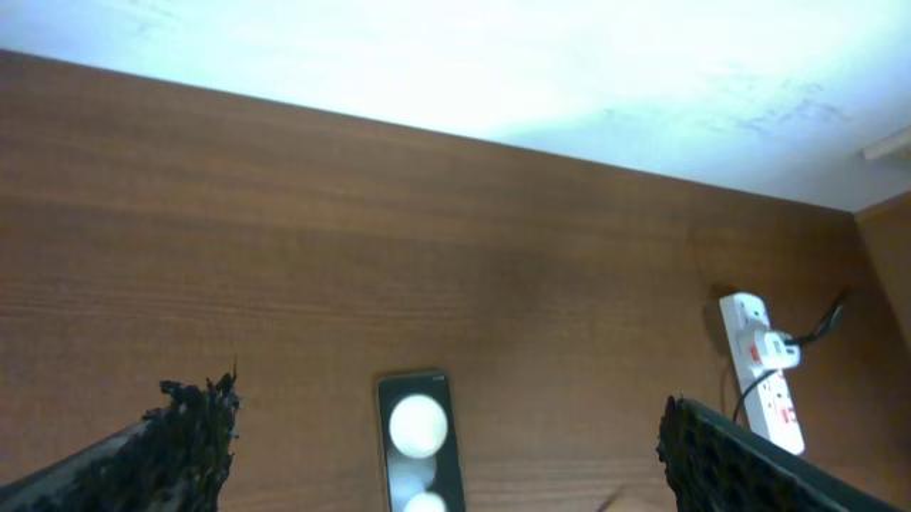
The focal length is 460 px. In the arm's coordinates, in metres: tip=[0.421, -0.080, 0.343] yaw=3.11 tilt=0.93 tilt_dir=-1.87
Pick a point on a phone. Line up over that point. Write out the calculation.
Phone: pixel (424, 489)
Spot straight below the gripper: (311, 454)
Offset right in the image ≈ 0.104 m
Offset up in the image ≈ -0.028 m
Image right, in the arm's axes = (cos(yaw), sin(yaw)) = (cos(3.11), sin(3.11)) = (-1.000, 0.032)
Image up, in the arm's axes = (-sin(yaw), cos(yaw)) = (-0.032, -1.000)
Move = offset right * image right + offset up * image up = 0.104 * (-1.000, 0.032) + (-0.028) * (-0.032, -1.000) = (-0.103, 0.031) m
New position = tip + move = (0.421, -0.080) + (-0.103, 0.031) = (0.318, -0.049) m
Distance to move = sqrt((-0.103)^2 + 0.031^2) = 0.108 m
Lined up before the move (within 0.02 m)? 0.108 >= 0.02, so no
